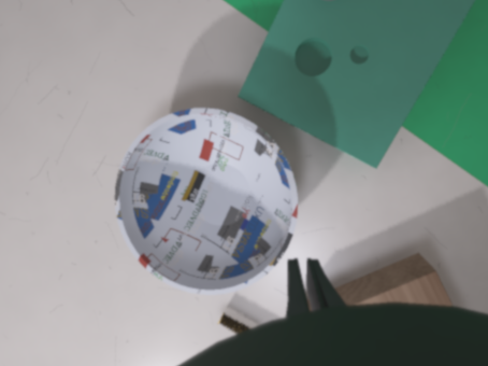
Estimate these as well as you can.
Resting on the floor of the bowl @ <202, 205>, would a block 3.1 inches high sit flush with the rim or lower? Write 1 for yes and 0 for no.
0

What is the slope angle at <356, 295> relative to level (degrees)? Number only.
90

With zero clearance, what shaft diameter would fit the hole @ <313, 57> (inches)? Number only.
0.9

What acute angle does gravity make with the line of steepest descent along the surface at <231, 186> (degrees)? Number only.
90

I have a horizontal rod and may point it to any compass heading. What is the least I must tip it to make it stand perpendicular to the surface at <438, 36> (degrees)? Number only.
90

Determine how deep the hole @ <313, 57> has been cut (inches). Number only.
0.3

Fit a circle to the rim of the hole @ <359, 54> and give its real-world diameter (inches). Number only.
0.4

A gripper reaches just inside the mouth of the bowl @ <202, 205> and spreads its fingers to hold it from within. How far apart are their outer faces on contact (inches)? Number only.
4.1

